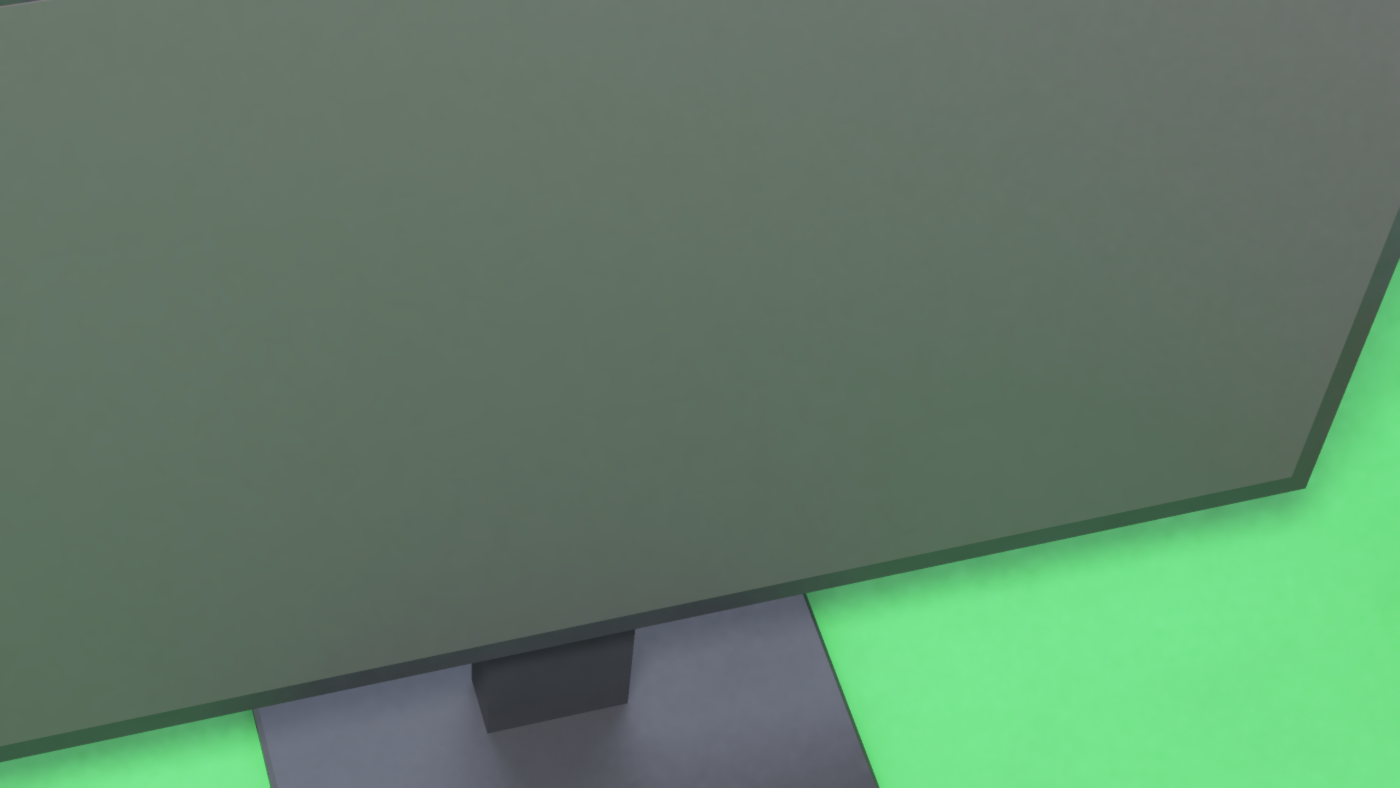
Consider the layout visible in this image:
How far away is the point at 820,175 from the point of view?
855 mm

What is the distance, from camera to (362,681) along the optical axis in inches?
39.43

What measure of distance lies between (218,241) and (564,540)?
0.212m

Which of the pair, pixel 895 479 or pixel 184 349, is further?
pixel 895 479

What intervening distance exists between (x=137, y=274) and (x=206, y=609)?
17.3cm

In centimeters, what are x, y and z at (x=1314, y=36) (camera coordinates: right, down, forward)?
(18.8, -10.9, 87.2)

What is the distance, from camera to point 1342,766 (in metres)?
1.104

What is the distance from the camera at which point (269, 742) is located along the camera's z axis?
1.064 m

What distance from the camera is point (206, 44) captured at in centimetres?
73.9

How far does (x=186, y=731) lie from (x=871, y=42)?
423mm

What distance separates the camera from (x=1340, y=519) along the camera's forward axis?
46.36 inches

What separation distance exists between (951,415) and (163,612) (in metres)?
0.273

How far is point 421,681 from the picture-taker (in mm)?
1085

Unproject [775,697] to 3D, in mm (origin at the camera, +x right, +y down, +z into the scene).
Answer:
(29, 116, 1092)

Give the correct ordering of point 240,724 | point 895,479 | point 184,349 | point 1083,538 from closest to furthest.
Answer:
1. point 184,349
2. point 895,479
3. point 240,724
4. point 1083,538

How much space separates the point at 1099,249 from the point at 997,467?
0.115 meters

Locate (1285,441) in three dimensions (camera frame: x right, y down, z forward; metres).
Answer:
(0.217, 0.018, 1.056)

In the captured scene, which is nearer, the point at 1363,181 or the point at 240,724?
the point at 1363,181

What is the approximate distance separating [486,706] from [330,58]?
1.209 feet

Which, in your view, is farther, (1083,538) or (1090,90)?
(1083,538)

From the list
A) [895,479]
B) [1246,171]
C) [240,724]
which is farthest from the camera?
[240,724]

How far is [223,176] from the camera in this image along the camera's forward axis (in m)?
0.780

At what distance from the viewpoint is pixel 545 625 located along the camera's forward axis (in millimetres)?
1007
